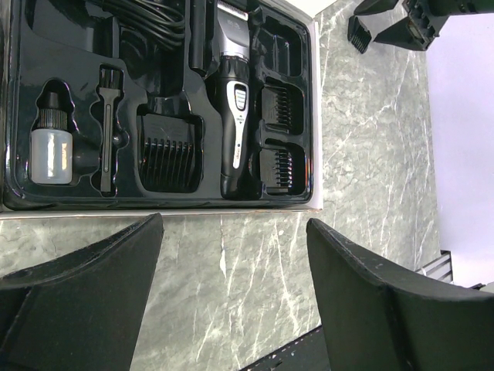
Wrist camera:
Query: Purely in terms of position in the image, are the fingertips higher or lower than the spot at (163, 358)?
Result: Higher.
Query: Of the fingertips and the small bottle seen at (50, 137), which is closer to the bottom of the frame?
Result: The fingertips.
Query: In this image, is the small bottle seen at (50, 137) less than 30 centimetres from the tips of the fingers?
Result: Yes.
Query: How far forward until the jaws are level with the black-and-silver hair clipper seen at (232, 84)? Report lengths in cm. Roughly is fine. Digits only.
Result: 16
